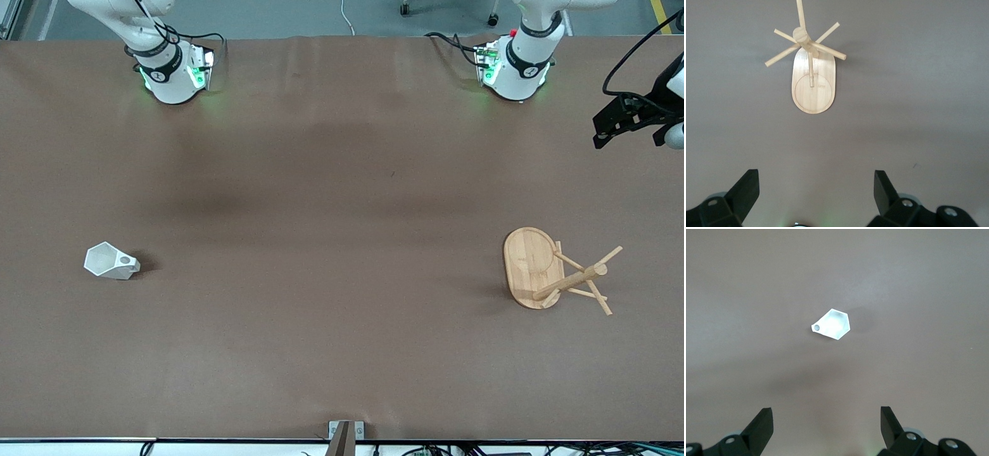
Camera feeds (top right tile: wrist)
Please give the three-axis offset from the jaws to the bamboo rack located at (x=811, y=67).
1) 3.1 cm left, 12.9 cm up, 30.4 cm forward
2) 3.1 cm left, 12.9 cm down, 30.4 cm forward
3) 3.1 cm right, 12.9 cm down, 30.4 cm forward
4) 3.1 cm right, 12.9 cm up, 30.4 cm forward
1
